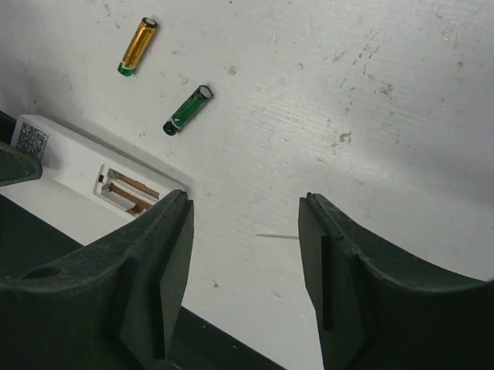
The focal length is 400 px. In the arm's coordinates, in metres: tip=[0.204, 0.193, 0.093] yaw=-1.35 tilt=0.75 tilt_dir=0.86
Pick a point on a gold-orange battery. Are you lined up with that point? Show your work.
Gold-orange battery: pixel (146, 30)
Going straight down, the gripper lands at: (324, 142)
Offset right in the picture ≈ -0.118 m
Offset up in the picture ≈ 0.060 m
Picture right, in the arm's axes = (cos(yaw), sin(yaw)) = (cos(-1.35), sin(-1.35)) = (0.219, -0.976)
Picture up, in the arm's axes = (-sin(yaw), cos(yaw)) = (0.976, 0.219)
Move = offset right * picture right + offset up * picture up = -0.118 * (0.219, -0.976) + 0.060 * (0.976, 0.219) = (0.033, 0.128) m
Goal = tip + move = (0.204, 0.193) + (0.033, 0.128) = (0.237, 0.321) m
Distance to move = sqrt(0.033^2 + 0.128^2) = 0.132 m
Lined up (within 0.02 m)? 0.132 >= 0.02, so no
